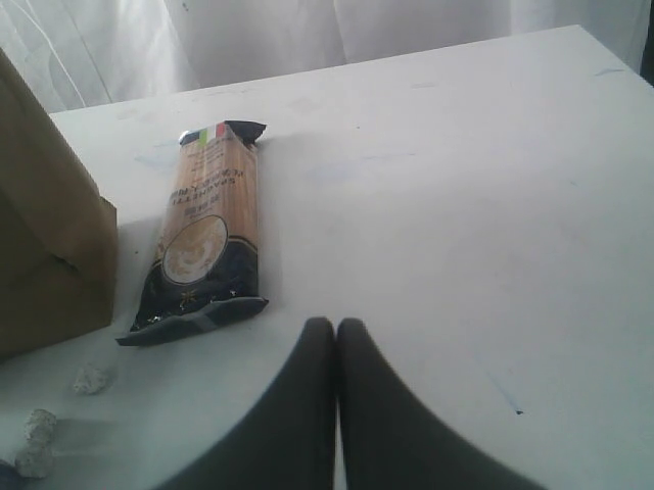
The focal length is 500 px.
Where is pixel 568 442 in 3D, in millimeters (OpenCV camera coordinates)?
(120, 108, 251)

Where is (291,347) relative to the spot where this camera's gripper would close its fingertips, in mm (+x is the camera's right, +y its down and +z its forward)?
(-24, 48, 211)

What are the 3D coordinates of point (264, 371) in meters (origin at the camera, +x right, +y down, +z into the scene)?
(-0.039, 0.094, 0.320)

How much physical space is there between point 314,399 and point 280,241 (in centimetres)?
34.2

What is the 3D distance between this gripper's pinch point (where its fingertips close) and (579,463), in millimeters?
189

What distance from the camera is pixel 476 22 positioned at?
72.4 centimetres

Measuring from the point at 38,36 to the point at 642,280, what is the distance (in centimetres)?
86.8

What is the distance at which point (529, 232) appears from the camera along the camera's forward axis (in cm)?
37.3

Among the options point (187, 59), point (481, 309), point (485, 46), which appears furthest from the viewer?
point (187, 59)

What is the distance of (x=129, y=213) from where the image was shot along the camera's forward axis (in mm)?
497

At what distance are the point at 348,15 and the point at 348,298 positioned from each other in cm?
51.6

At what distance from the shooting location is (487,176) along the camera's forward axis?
43.7 cm

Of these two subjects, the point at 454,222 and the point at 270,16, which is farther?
the point at 270,16

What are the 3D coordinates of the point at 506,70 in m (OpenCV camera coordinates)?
(0.210, -0.177, 0.591)

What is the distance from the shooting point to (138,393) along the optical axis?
1.065 feet

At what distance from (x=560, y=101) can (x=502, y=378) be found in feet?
1.11

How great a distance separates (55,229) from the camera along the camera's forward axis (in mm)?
324

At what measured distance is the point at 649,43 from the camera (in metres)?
0.70

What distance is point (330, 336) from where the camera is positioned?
106 millimetres

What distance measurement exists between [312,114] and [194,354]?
1.131 ft

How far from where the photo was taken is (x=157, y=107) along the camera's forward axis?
706 millimetres

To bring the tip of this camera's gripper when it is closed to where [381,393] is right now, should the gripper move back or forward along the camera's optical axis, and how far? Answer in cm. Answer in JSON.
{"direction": "back", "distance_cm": 3.7}

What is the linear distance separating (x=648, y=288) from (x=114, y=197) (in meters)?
0.47

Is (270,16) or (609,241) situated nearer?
(609,241)

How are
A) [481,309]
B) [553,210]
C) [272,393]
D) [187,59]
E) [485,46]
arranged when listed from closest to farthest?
[272,393], [481,309], [553,210], [485,46], [187,59]

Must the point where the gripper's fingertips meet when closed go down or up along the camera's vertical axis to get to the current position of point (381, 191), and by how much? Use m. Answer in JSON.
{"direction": "up", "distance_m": 0.062}

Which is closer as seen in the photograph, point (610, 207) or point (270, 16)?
point (610, 207)
